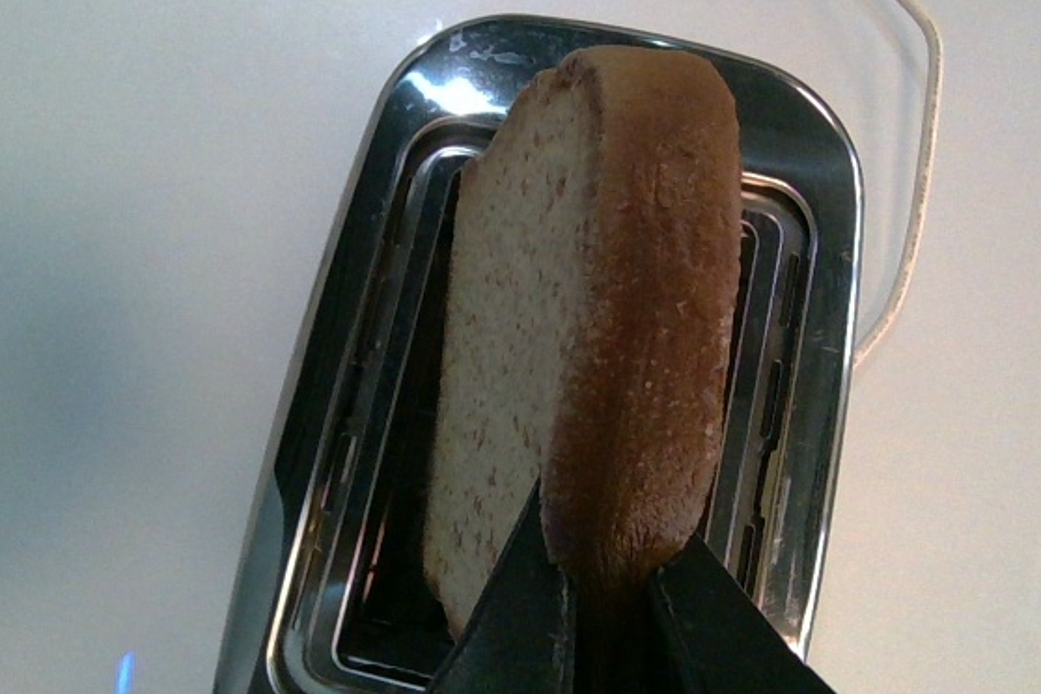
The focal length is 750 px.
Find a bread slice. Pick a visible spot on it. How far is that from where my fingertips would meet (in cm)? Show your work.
Where the fingertips would meet: pixel (592, 486), depth ≈ 10.0 cm
Bread slice: pixel (597, 217), depth ≈ 7.9 cm
Ahead = object depth - fingertip depth = 7.9 - 10.0 = -2.1 cm
Right of the fingertips ≈ -0.1 cm
Down from the fingertips ≈ -3.3 cm
Total distance = sqrt(ahead^2 + right^2 + down^2) = sqrt((-2.1)^2 + (-0.1)^2 + (-3.3)^2) = 3.9 cm
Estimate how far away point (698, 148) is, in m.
0.082
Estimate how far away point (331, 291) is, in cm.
21.4
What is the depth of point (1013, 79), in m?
0.431
